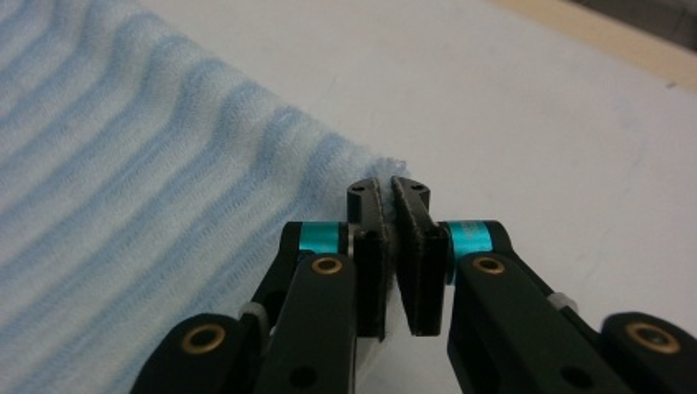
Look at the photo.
The surface at (76, 18) and the surface at (686, 266) sit about 28 centimetres from each other.
The distance from the camera to the surface at (686, 266) is 13 centimetres.
The surface at (354, 27) and the surface at (173, 174) are 13 centimetres apart.
The surface at (41, 17) sits 19 centimetres from the camera.
Between the surface at (459, 337) and the surface at (173, 174), the more distant from the lens is the surface at (173, 174).
Depth comparison of the surface at (354, 27) and the surface at (581, 179): the farther is the surface at (354, 27).
Between the surface at (459, 337) and the surface at (41, 17), the distance is 25 centimetres.
The surface at (76, 18) appears at a camera distance of 17 centimetres.
